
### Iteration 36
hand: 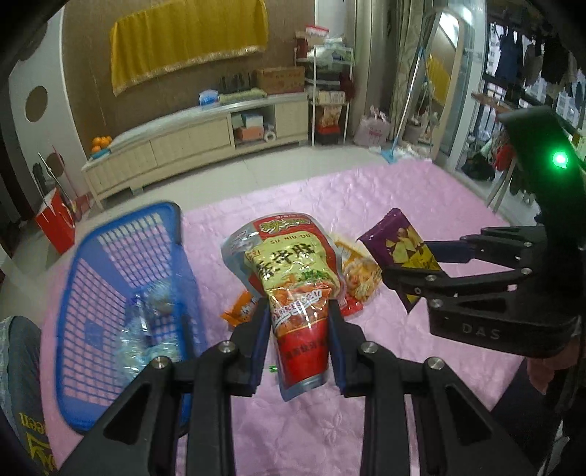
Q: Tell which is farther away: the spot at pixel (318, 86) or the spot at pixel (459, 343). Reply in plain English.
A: That would be the spot at pixel (318, 86).

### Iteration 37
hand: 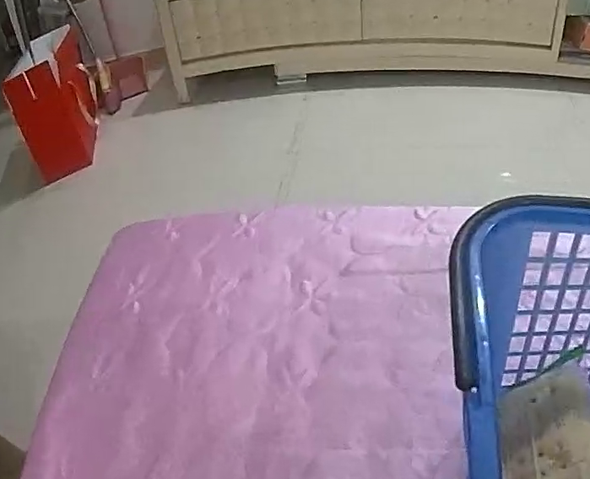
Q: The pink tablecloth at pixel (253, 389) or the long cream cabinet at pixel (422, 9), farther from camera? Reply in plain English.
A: Farther: the long cream cabinet
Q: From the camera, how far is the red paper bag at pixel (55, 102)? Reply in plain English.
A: The depth is 128 centimeters.
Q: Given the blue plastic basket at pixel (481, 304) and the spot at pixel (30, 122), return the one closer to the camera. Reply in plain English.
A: The blue plastic basket at pixel (481, 304), I think.
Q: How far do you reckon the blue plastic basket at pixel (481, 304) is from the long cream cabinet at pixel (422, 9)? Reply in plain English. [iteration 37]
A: Looks like 134 centimeters.
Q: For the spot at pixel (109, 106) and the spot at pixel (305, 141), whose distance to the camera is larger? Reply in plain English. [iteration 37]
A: That would be the spot at pixel (109, 106).
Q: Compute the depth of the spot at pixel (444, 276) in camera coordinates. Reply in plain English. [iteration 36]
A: Its depth is about 11 centimeters.
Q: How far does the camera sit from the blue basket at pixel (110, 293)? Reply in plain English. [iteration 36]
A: Somewhere near 25 centimeters.
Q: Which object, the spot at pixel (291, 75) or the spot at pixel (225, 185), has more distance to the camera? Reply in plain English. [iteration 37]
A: The spot at pixel (291, 75) is deeper.
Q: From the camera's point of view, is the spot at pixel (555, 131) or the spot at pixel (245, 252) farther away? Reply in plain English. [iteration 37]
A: That's the spot at pixel (555, 131).
